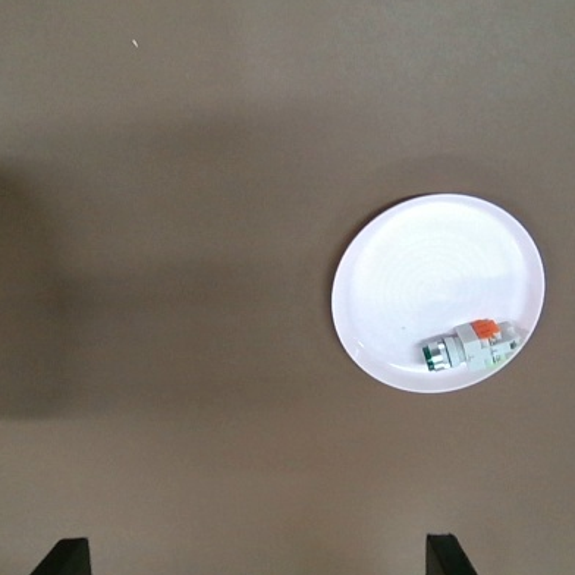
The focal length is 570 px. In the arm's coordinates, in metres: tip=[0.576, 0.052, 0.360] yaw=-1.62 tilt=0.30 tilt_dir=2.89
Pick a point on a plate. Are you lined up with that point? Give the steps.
Plate: pixel (445, 260)
Where the gripper would land: (305, 239)
Error right in the image ≈ 0.123 m
Error up in the image ≈ -0.018 m
Image right, in the arm's axes = (cos(yaw), sin(yaw)) = (cos(-1.62), sin(-1.62)) = (-0.049, -0.999)
Image up, in the arm's axes = (-sin(yaw), cos(yaw)) = (0.999, -0.049)
Move = error right * image right + error up * image up = 0.123 * (-0.049, -0.999) + (-0.018) * (0.999, -0.049) = (-0.024, -0.122) m
Target = tip + move = (0.576, 0.052) + (-0.024, -0.122) = (0.552, -0.070) m
Length of the move = sqrt((-0.024)^2 + (-0.122)^2) = 0.124 m
Lined up (within 0.02 m)? 0.124 >= 0.02, so no
